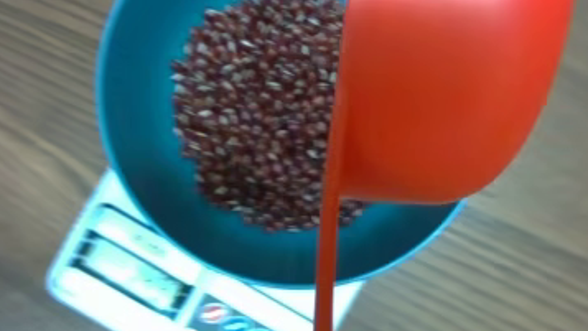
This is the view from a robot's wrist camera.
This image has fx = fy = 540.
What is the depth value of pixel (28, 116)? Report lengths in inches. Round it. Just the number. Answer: 13
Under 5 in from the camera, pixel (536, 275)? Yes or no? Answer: no
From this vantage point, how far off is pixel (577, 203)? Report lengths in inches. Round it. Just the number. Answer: 13
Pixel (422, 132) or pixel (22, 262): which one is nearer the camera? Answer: pixel (422, 132)
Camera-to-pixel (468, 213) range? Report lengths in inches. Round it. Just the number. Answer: 13
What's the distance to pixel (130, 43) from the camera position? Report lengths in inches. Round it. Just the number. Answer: 9
